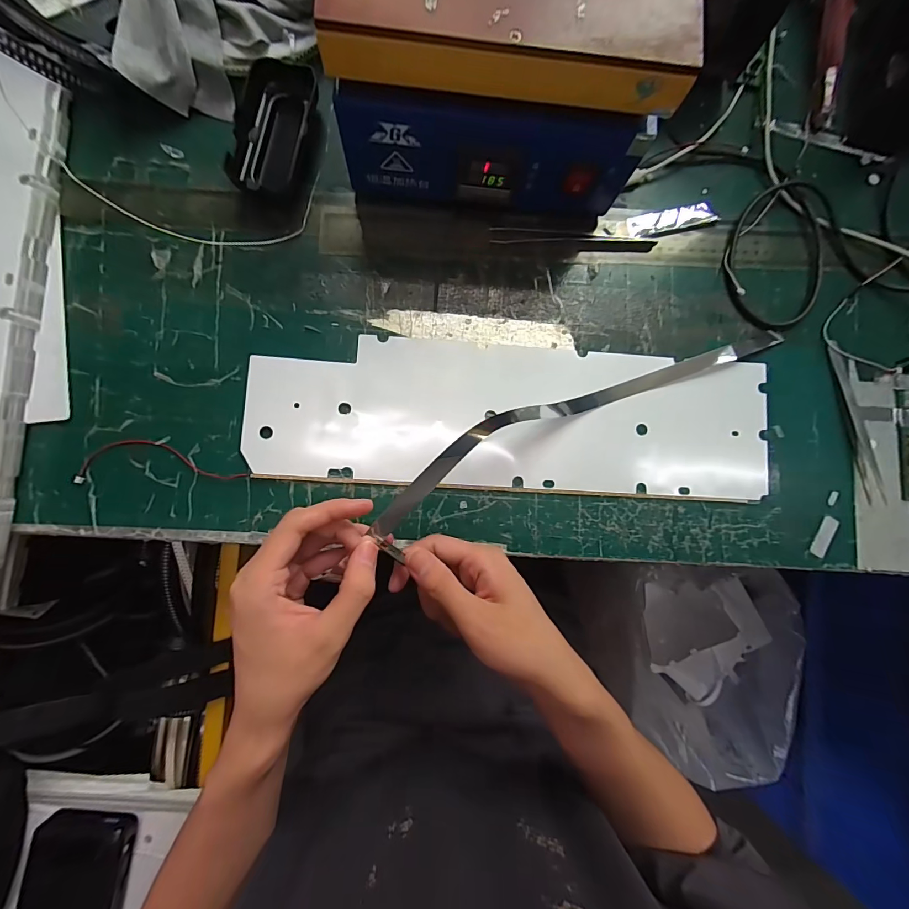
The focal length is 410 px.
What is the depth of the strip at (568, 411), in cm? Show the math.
Edges: (389, 554), (774, 333)
Physical size ≈ 34.6 cm
Apparent size = sqrt((774 - 389)^2 + (554 - 333)^2) = 444 px
Depth = focal length * physical size / apparent size = 410 * 34.6 / 444 = 32.0 cm
